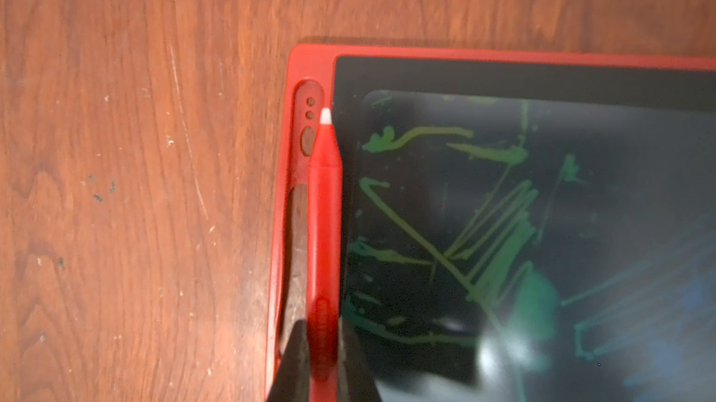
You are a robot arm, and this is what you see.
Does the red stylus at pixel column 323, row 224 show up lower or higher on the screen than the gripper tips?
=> higher
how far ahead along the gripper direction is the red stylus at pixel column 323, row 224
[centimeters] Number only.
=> 0.6
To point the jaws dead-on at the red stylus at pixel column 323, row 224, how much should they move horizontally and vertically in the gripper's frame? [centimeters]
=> left by 0.1; up by 3.6
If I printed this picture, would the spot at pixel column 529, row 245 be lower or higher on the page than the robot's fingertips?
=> higher
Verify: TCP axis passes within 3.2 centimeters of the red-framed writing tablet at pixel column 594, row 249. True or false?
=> false
